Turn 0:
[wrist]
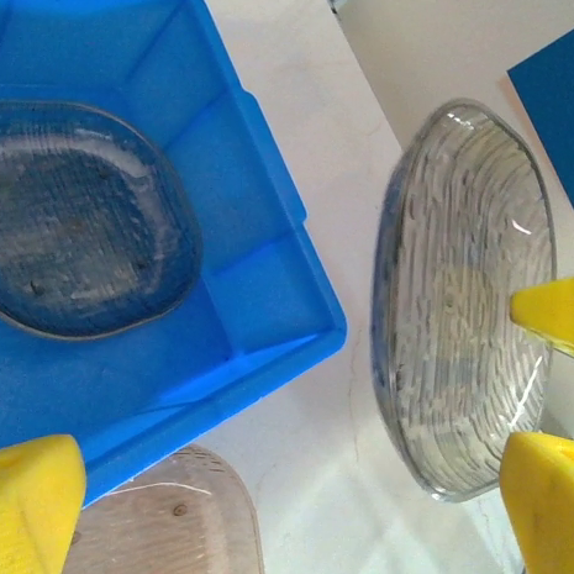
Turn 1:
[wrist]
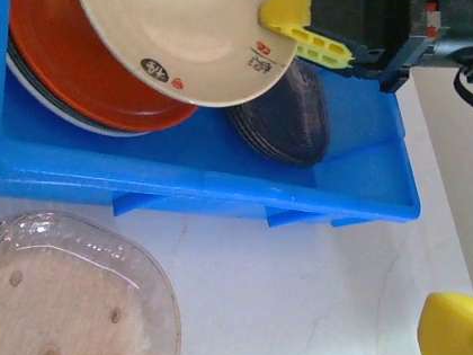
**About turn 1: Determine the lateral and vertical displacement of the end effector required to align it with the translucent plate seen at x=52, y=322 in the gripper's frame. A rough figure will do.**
8 cm to the left, 12 cm down

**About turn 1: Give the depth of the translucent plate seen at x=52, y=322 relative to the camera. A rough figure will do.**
24 cm

